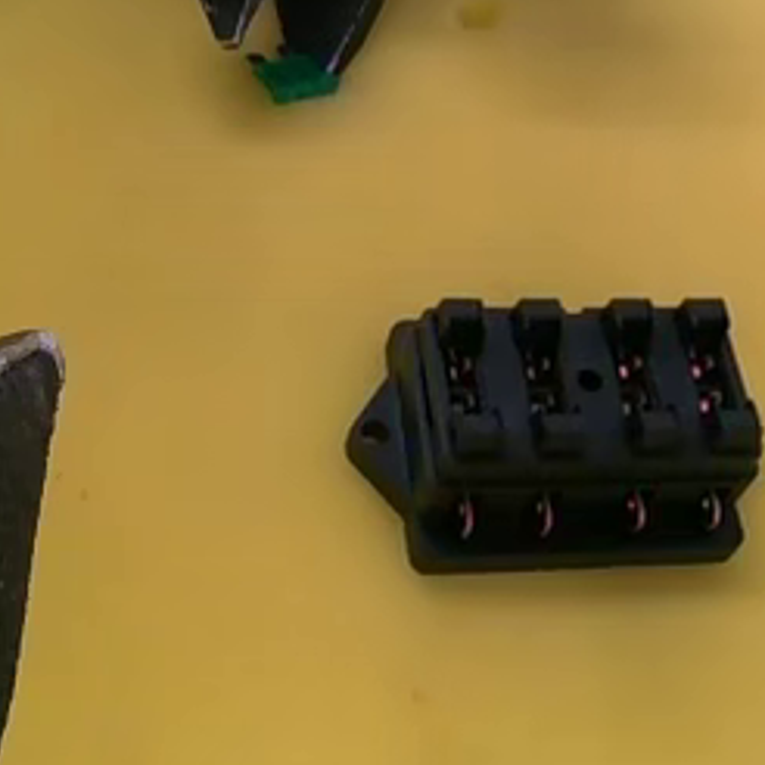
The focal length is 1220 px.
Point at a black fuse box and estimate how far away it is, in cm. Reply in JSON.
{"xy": [533, 433], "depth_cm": 21.9}
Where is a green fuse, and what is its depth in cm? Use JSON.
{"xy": [290, 76], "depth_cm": 29.0}
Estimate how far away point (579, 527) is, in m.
0.228
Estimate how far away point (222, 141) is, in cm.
28.0
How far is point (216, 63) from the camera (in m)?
0.294
